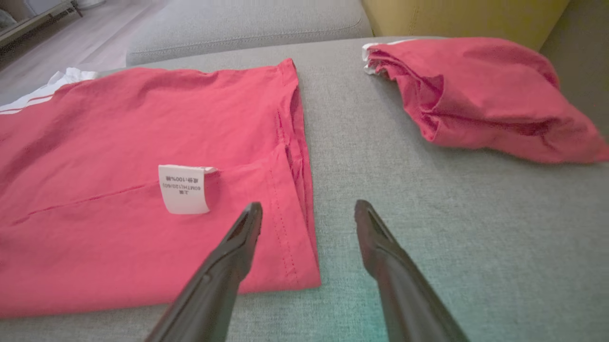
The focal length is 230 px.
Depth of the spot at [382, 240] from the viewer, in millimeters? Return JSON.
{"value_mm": 82}

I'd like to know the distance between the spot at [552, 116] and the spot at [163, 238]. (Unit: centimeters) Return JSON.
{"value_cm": 26.1}

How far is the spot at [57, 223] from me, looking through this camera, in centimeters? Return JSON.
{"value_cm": 15.6}

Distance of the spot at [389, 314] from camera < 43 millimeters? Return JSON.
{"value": false}

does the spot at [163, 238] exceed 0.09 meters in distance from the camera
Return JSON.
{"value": true}

